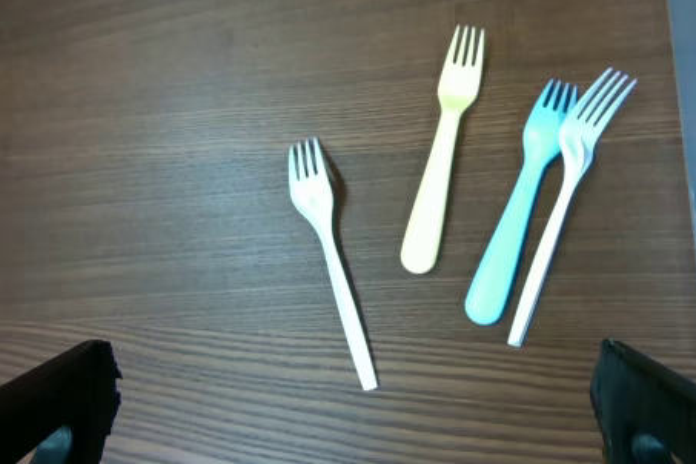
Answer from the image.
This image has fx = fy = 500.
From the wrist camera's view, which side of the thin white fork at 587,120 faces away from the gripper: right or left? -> Right.
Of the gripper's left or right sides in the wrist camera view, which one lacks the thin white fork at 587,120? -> Left.
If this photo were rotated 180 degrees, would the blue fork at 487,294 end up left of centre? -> Yes.
